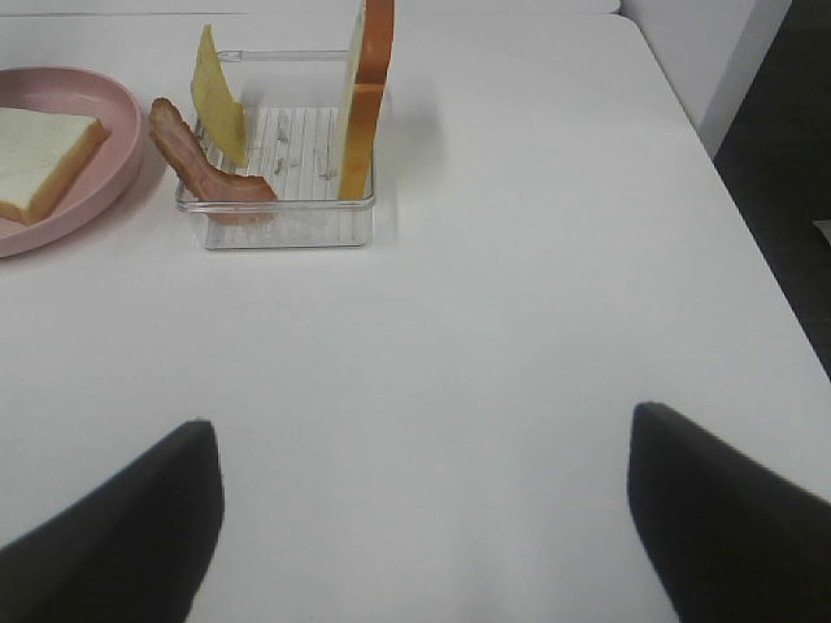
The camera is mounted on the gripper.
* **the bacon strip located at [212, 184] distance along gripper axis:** 344 mm
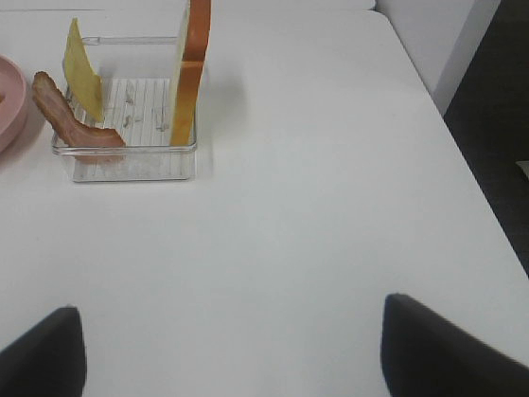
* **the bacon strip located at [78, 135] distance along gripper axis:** 344 mm
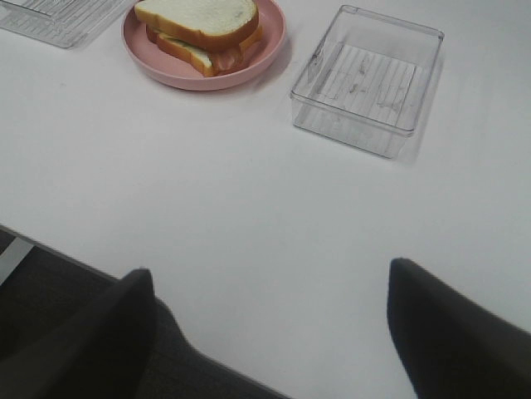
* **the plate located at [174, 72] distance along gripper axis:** 425 mm
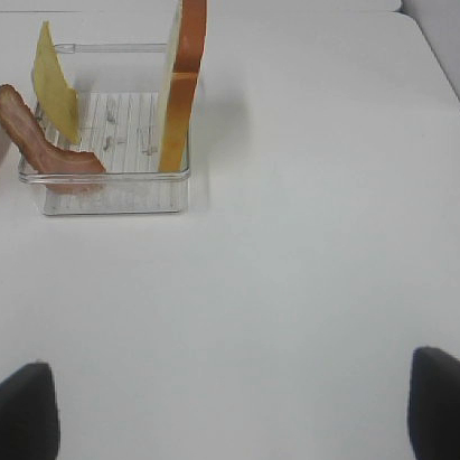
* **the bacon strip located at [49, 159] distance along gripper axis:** 345 mm
